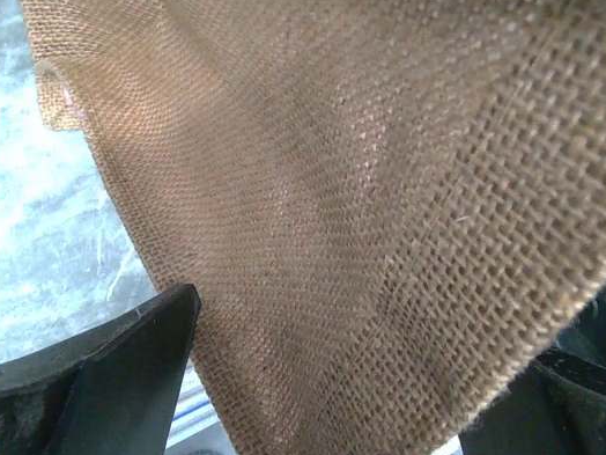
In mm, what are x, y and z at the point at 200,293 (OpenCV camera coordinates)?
(-34, 22, 151)

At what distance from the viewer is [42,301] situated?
0.872ft

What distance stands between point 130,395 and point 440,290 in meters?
0.075

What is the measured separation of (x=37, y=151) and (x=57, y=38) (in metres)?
0.064

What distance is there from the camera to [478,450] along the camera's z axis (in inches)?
4.72

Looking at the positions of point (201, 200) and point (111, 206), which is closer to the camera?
point (201, 200)

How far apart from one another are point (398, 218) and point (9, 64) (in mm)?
215

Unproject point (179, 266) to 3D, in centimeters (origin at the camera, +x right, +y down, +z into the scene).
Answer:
(-4.2, 1.4, 15.7)

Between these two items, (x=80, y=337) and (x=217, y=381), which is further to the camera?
(x=217, y=381)

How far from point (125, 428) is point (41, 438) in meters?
0.031

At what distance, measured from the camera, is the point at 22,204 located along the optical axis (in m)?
0.241

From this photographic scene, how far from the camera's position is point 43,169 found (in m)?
0.241

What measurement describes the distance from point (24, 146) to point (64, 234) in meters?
0.053

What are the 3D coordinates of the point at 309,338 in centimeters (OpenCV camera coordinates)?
(0.2, 2.8, 11.5)

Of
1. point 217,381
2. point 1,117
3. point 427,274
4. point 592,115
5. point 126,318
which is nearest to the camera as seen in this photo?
point 592,115

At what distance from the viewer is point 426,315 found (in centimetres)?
8.4

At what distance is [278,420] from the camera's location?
0.124m

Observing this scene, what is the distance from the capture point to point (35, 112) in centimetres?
23.0

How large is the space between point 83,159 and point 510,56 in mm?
238

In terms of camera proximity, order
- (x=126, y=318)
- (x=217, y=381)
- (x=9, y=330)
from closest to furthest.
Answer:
(x=126, y=318), (x=217, y=381), (x=9, y=330)

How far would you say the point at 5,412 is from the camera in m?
0.067

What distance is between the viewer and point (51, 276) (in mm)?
264

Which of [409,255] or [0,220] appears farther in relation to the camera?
[0,220]
